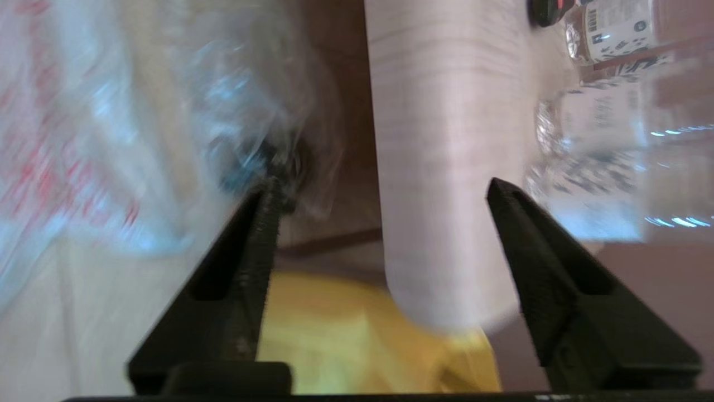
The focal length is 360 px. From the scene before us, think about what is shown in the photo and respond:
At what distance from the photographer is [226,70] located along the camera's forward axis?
0.436m

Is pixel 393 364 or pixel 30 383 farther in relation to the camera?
pixel 30 383

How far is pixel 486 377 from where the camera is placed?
0.359m

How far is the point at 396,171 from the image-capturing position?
0.260m

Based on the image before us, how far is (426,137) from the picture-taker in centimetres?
24.2

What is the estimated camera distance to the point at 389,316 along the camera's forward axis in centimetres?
32.0

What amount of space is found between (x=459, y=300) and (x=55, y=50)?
0.487 metres

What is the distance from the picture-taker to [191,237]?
49.3 cm

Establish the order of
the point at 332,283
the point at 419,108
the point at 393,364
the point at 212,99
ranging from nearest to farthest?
1. the point at 419,108
2. the point at 393,364
3. the point at 332,283
4. the point at 212,99

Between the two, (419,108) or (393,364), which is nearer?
(419,108)

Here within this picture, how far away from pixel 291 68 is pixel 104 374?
1.451 feet

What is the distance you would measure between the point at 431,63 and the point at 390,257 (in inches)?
5.33

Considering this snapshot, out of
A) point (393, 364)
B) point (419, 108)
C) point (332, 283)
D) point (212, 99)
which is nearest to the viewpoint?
point (419, 108)

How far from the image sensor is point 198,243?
1.642 feet

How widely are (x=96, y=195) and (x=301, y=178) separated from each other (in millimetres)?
251

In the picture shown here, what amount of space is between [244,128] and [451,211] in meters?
0.314

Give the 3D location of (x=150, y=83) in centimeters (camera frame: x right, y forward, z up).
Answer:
(-26.3, 45.9, 14.9)

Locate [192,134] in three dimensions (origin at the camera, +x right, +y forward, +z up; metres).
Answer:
(-0.220, 0.484, 0.089)

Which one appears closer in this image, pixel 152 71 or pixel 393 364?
pixel 393 364

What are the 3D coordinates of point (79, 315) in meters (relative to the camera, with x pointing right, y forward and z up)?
(-0.315, 0.408, -0.131)

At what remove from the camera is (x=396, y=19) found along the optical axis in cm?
24.5

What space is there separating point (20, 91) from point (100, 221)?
15.5 centimetres

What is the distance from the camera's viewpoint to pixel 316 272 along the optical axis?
0.414m
